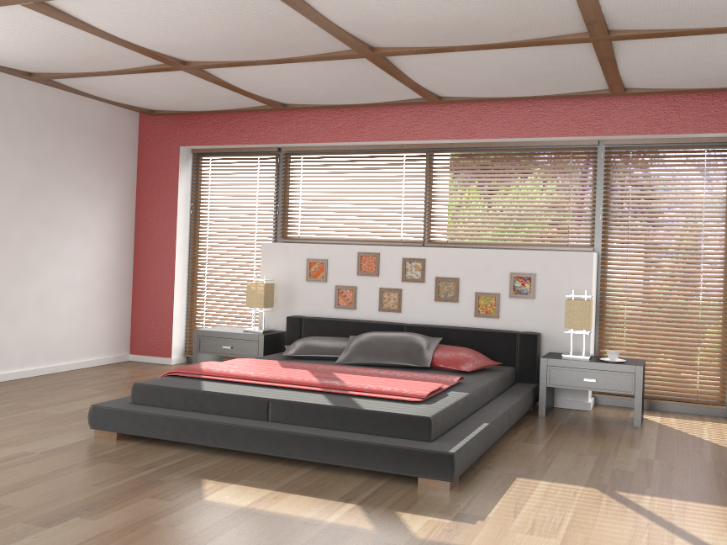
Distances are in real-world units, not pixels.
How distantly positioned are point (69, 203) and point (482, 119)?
367 cm

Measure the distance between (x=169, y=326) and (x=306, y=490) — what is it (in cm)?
412

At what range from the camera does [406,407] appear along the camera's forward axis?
13.0 ft

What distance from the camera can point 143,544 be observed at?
281 cm

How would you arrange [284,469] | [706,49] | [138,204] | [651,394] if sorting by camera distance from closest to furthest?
[284,469] < [706,49] < [651,394] < [138,204]

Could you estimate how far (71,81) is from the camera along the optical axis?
5804 mm

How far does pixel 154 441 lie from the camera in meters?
4.31

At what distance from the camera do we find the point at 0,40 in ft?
15.0

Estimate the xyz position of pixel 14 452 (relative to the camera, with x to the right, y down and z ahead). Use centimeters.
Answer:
(-183, 94, 399)

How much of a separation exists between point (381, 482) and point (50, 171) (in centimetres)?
432

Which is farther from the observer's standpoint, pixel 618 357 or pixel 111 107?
pixel 111 107

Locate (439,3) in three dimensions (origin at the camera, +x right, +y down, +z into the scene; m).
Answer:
(0.37, -1.29, 3.54)

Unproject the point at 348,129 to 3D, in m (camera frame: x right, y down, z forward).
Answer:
(-0.13, -1.26, 6.52)

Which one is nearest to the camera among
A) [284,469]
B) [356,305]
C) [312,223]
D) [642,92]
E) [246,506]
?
[246,506]

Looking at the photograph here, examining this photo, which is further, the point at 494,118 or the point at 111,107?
the point at 111,107

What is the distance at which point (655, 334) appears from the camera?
5690 mm

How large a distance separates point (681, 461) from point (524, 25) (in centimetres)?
259

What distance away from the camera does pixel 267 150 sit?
7.01 metres

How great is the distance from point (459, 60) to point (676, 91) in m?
1.72

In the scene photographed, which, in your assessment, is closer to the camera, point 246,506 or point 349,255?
point 246,506

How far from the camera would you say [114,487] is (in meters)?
3.47

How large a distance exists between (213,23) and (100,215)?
347 centimetres

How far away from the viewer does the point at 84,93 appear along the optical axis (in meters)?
6.20
